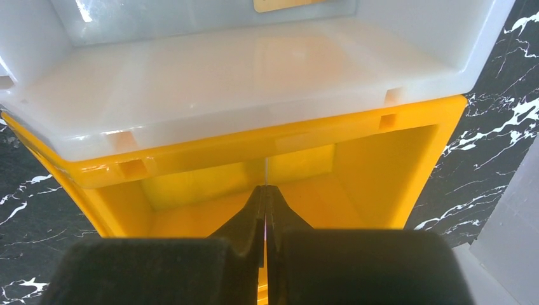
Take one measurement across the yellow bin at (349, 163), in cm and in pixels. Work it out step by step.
True size ≈ 17.5 cm
Edge pixels: (54, 176), (435, 162)
Size in the image = sqrt((435 - 54)^2 + (176 - 162)^2) = 381 px
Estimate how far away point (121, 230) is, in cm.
15.3
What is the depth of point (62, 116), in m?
0.08
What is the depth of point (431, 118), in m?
0.10
